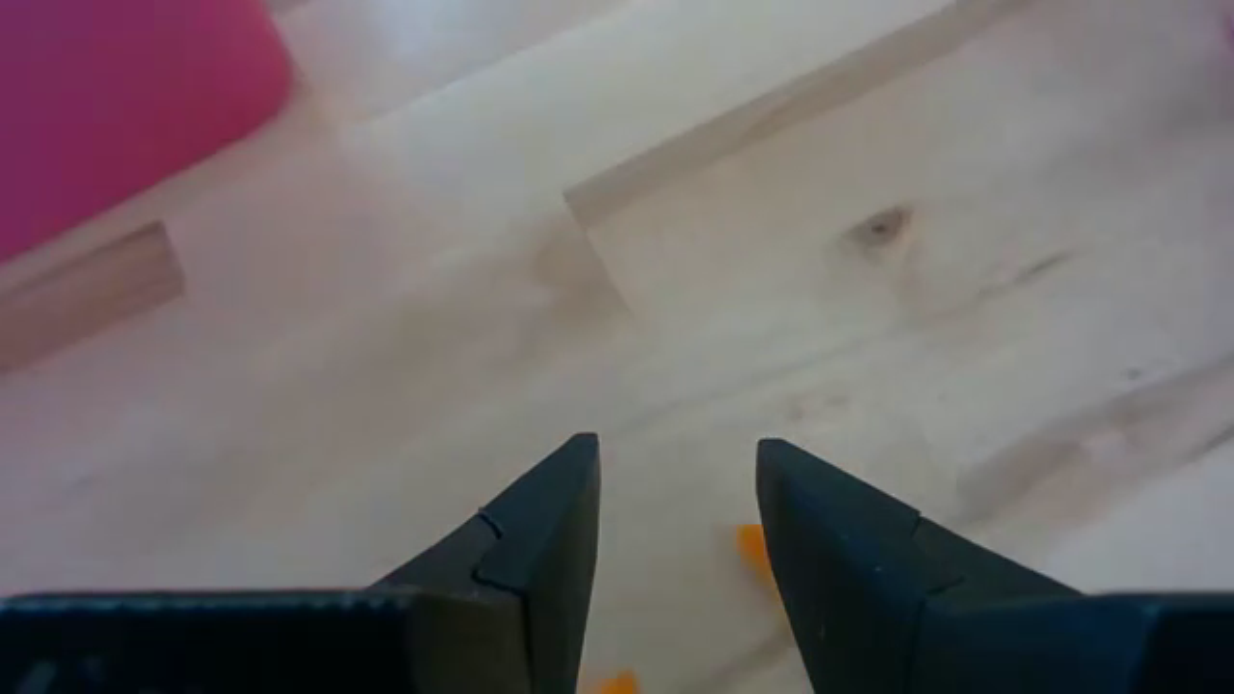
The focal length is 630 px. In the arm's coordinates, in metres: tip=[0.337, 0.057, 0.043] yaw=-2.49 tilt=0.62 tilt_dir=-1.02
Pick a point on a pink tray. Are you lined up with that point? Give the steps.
Pink tray: at (143, 80)
Where the gripper would land if it went straight down: (656, 476)
Error right in the picture ≈ -0.117 m
Error up in the picture ≈ 0.086 m
Picture right, in the arm's axes = (cos(yaw), sin(yaw)) = (cos(-2.49), sin(-2.49)) = (-0.795, -0.606)
Picture up, in the arm's axes = (-sin(yaw), cos(yaw)) = (0.606, -0.795)
Move = error right · picture right + error up · picture up = -0.117 · (-0.795, -0.606) + 0.086 · (0.606, -0.795) = (0.145, 0.003) m
New position = tip + move = (0.337, 0.057) + (0.145, 0.003) = (0.482, 0.060) m
Length of the move = √(0.145² + 0.003²) = 0.145 m
Lined up (within 0.02 m)? 0.145 ≥ 0.02, so no
